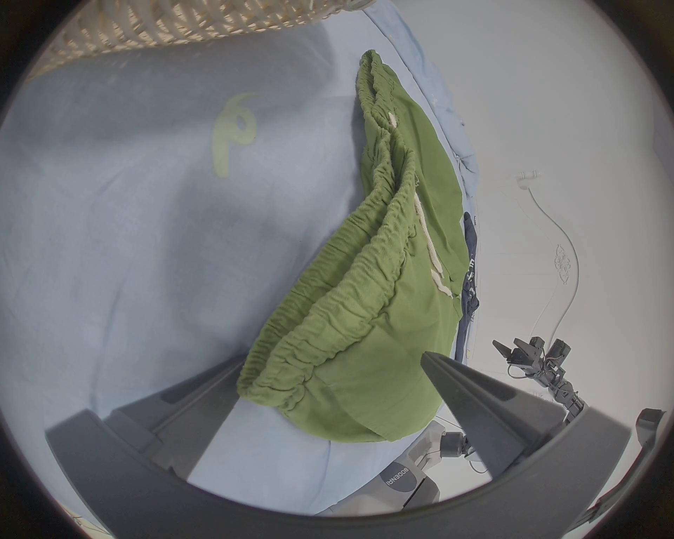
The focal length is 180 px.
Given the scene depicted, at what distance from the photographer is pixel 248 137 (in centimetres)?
7.3

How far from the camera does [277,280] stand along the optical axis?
0.088 metres

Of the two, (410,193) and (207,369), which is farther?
(410,193)

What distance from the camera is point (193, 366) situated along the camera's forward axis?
5.7 cm

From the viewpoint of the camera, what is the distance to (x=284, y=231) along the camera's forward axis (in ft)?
0.298

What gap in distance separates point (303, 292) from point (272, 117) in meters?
0.100

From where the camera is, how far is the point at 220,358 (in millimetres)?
65

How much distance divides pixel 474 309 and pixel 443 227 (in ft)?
2.375

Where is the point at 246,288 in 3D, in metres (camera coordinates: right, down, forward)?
(-0.041, 0.009, 0.076)

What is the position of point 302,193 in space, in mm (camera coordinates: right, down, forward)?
(-20, -43, 98)

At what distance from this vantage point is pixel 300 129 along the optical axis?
9.5 cm

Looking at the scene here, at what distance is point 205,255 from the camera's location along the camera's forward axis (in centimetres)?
6.4

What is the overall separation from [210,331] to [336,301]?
2.16 inches

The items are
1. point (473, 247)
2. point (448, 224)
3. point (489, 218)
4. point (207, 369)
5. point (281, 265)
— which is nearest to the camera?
point (207, 369)

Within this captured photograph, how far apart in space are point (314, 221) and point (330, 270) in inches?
1.36

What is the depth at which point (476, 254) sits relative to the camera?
0.960 meters

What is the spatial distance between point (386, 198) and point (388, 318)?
0.212 feet

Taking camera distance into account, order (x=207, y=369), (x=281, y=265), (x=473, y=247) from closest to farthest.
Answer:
(x=207, y=369), (x=281, y=265), (x=473, y=247)

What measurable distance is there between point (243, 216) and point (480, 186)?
5.259ft

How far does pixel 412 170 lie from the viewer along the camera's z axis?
0.324 ft

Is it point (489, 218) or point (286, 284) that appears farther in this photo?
point (489, 218)

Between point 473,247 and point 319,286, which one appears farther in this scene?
point 473,247

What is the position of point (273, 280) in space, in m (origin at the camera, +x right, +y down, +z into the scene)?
(-0.031, 0.005, 0.087)
